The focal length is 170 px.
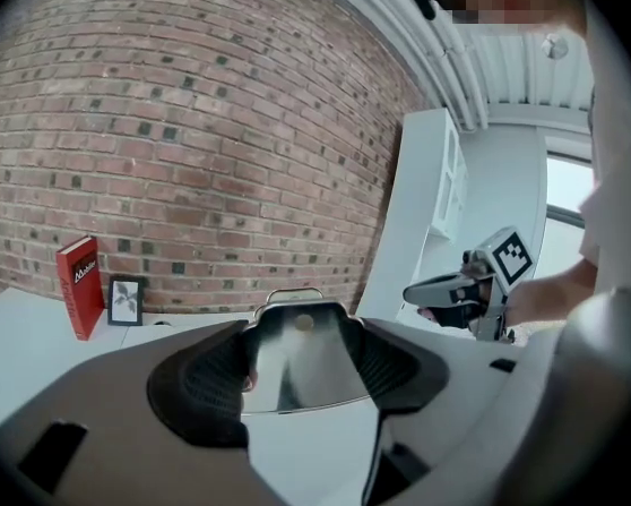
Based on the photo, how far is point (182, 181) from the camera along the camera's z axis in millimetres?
390

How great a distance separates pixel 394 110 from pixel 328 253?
990 millimetres

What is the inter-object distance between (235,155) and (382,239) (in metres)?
0.841

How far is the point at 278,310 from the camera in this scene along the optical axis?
9.4 cm

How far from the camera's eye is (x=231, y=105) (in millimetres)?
386

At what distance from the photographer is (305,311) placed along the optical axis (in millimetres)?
96

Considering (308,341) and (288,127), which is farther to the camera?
(288,127)

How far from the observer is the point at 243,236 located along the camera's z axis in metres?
0.560

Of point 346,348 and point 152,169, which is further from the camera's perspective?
point 152,169

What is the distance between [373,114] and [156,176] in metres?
1.014

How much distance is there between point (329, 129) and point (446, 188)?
2.432ft

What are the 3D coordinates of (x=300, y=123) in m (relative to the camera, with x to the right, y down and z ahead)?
(-0.051, -0.485, 0.540)

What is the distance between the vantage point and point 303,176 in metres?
0.623

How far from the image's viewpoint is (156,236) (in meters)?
0.388

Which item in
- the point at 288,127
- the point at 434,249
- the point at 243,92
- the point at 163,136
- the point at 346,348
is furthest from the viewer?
the point at 434,249

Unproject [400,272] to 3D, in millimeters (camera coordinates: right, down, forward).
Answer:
(452, 105, 859)

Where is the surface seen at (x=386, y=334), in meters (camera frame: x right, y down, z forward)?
(0.033, 0.038, 0.073)

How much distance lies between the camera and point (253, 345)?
0.088m

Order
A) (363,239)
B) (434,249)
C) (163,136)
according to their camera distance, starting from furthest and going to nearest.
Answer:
(434,249) > (363,239) > (163,136)

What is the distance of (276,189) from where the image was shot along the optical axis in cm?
57.7

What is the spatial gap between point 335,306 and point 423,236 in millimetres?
867

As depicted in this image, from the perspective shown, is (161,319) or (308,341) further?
(161,319)
